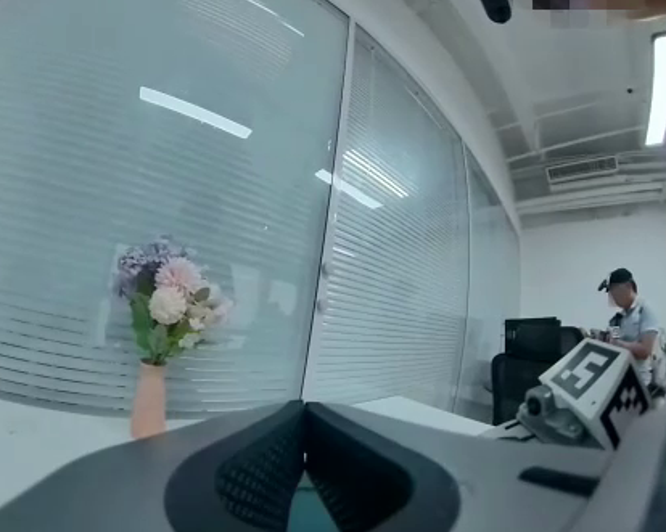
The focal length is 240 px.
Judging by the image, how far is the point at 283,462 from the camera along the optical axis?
0.254 feet

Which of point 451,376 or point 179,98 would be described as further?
point 451,376

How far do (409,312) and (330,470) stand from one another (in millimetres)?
903

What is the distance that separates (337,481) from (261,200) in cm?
55.5

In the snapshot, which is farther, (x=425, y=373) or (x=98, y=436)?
(x=425, y=373)

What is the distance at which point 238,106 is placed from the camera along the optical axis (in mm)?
519

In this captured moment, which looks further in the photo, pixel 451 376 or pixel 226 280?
pixel 451 376

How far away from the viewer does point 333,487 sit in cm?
7.5

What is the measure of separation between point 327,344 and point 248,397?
0.812 feet

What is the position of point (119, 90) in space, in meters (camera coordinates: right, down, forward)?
(-0.432, -0.385, 0.336)

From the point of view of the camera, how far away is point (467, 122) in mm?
1766

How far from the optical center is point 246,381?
0.49m

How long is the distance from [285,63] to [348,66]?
308 millimetres

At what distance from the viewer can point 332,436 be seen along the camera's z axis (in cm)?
8.0

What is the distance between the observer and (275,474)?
71 mm

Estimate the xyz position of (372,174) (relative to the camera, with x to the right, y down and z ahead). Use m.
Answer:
(0.141, -0.321, 0.829)

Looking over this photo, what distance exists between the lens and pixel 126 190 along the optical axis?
1.170 ft
